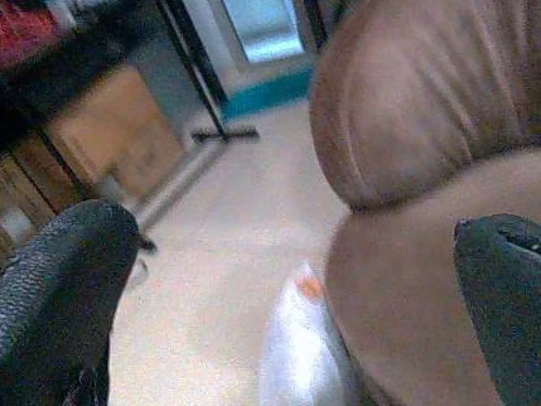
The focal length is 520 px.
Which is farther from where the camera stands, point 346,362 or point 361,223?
point 361,223

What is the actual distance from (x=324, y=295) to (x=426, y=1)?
18.75 inches

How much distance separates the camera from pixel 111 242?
0.287ft

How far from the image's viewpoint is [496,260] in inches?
3.44

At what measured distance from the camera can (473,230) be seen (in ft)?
0.32

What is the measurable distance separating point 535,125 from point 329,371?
0.50 m

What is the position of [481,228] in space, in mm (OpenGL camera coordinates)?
(38, -5, -94)

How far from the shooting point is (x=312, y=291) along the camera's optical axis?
81.6 cm

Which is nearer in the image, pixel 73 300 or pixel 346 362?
pixel 73 300

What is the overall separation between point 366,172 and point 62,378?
763 millimetres

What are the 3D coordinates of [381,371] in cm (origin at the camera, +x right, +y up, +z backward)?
(14.0, -21.3, -65.6)

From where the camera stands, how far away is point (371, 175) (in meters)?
0.81

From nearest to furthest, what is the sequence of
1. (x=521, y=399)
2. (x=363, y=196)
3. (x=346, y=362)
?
(x=521, y=399)
(x=346, y=362)
(x=363, y=196)

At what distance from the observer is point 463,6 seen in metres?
0.78

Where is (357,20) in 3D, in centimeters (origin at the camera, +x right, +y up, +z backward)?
(13.8, 28.9, -81.3)

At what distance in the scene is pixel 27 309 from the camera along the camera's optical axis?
0.208 feet

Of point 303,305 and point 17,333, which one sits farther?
point 303,305

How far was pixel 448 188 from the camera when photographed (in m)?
0.84

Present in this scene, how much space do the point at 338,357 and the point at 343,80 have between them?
409 mm

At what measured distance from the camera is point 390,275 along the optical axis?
72.2 cm

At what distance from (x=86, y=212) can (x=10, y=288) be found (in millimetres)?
24

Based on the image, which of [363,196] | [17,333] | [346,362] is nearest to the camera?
[17,333]

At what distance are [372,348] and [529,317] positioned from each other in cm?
62.8
